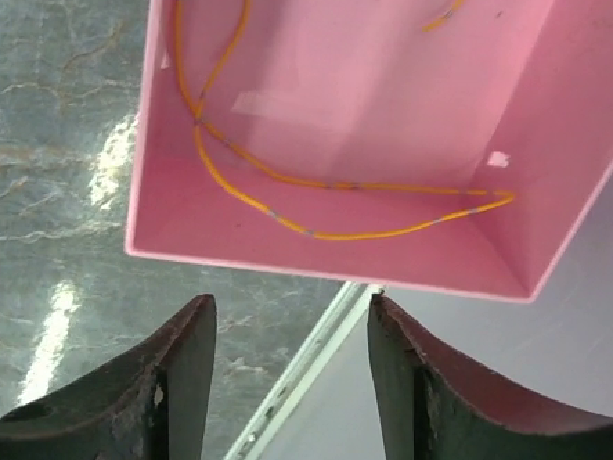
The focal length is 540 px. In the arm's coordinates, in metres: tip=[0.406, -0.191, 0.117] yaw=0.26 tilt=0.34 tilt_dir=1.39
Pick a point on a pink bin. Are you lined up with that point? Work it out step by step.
Pink bin: at (577, 92)
Where the gripper would land: (255, 158)
Gap right in the image ≈ 0.113 m
Gap up in the image ≈ 0.037 m
Image right, in the arm's axes = (cos(yaw), sin(yaw)) = (cos(0.26), sin(0.26)) = (0.966, 0.257)
Image up, in the arm's axes = (-sin(yaw), cos(yaw)) = (-0.257, 0.966)
Move = gap right × image right + gap up × image up = 0.113 × (0.966, 0.257) + 0.037 × (-0.257, 0.966) = (0.100, 0.065) m
Target = tip + move = (0.406, -0.191) + (0.100, 0.065) = (0.506, -0.126) m
Length of the move = √(0.100² + 0.065²) = 0.119 m
Lined up (within 0.02 m)? 0.119 ≥ 0.02, so no
